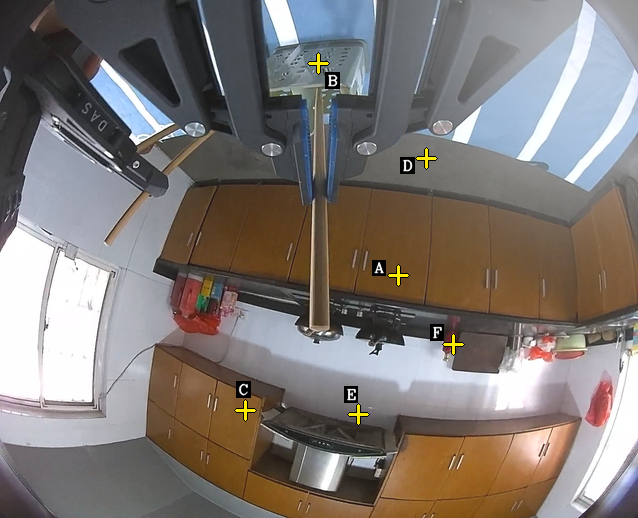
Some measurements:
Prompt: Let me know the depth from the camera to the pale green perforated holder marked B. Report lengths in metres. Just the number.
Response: 0.21

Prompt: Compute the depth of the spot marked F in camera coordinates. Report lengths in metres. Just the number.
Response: 1.49

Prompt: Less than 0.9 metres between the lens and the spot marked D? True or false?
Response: false

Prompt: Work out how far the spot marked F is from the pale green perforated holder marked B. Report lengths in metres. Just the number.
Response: 1.80

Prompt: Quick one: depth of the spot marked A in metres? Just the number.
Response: 1.26

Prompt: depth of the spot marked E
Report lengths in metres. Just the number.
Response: 1.55

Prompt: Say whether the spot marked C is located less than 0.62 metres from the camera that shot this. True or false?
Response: false

